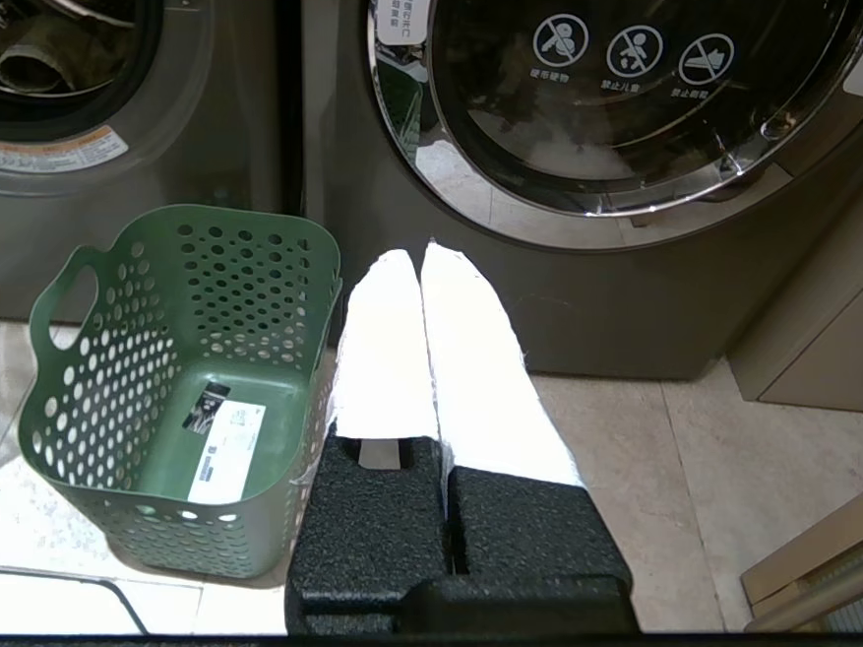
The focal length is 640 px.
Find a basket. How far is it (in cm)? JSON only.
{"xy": [186, 382], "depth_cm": 97.4}
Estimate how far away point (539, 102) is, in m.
0.69
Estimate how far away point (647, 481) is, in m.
0.94
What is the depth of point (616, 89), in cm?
66.9
